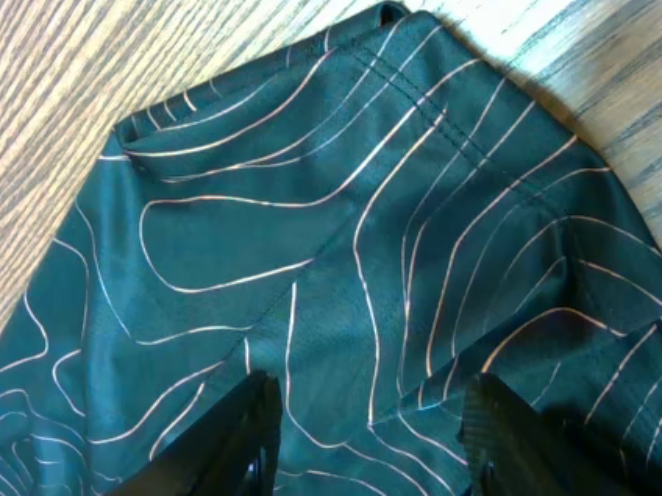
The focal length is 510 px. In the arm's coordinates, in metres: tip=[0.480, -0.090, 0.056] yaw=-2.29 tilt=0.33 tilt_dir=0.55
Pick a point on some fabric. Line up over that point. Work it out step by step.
Fabric: pixel (348, 230)
Spot straight below the gripper: (431, 277)
Error right in the picture ≈ -0.025 m
Error up in the picture ≈ 0.011 m
Picture right, in the arm's axes = (cos(yaw), sin(yaw)) = (cos(-2.29), sin(-2.29)) = (-0.659, -0.752)
Picture up, in the arm's axes = (-sin(yaw), cos(yaw)) = (0.752, -0.659)
Move = error right × picture right + error up × picture up = -0.025 × (-0.659, -0.752) + 0.011 × (0.752, -0.659) = (0.025, 0.012) m
Target = tip + move = (0.480, -0.090) + (0.025, 0.012) = (0.505, -0.078) m
Length of the move = √(0.025² + 0.012²) = 0.028 m
Lined up to begin with (within 0.02 m)? 0.028 ≥ 0.02, so no
